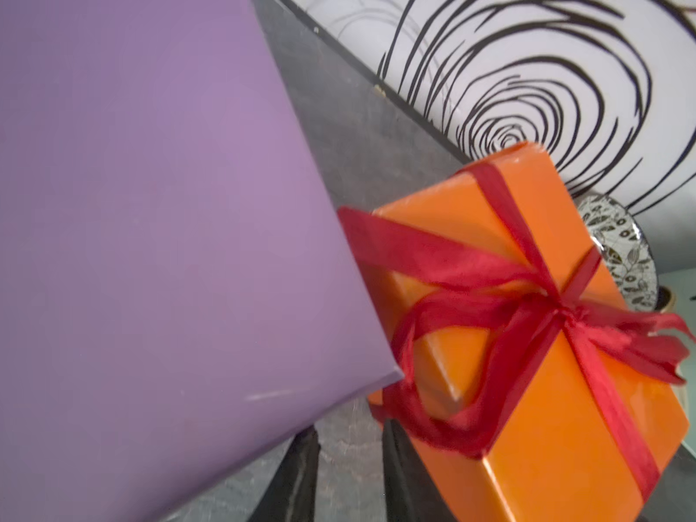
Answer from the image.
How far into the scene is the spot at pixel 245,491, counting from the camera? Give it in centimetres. The depth is 17.7 cm.
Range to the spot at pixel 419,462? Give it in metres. 0.072 m.
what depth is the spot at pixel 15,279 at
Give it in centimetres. About 7.8 cm.
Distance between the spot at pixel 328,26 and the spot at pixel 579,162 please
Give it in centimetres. Roughly 30.1 cm.
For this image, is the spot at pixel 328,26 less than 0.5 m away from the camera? yes
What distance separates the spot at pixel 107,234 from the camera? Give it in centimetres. The depth is 8.7 cm.
